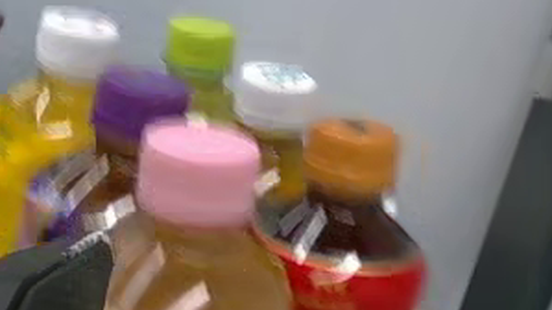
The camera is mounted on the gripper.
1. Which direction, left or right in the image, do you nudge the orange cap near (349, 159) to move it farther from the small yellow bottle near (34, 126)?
right
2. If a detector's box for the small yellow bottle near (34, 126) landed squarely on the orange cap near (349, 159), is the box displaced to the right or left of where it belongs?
right
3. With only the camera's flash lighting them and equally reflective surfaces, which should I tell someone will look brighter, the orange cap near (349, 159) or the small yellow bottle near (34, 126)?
the orange cap
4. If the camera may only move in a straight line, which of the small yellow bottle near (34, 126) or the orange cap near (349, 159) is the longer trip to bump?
the small yellow bottle
